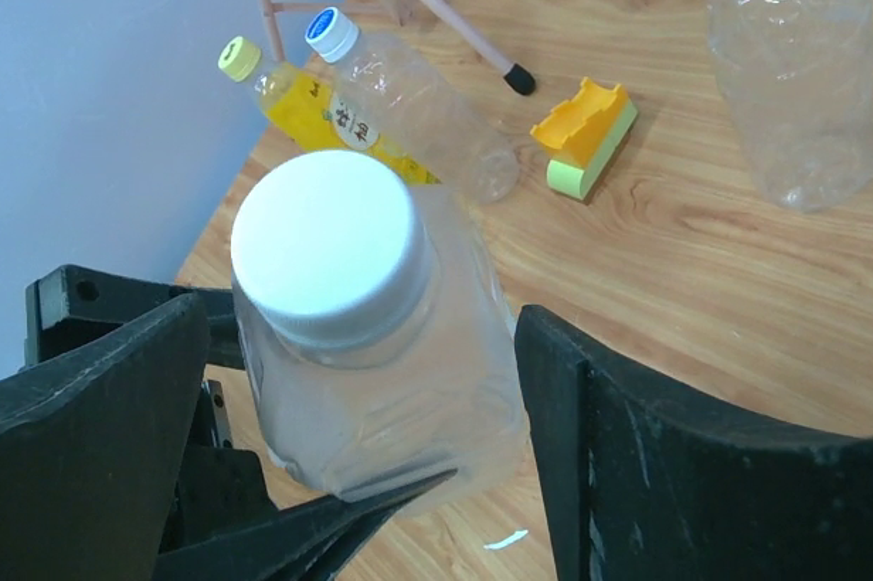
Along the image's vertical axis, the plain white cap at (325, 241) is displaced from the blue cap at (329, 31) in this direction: down.
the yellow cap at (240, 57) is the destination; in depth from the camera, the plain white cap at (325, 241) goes farther
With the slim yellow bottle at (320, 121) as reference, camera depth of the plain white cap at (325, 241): closer.
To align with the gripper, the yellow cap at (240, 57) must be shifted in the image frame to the right.
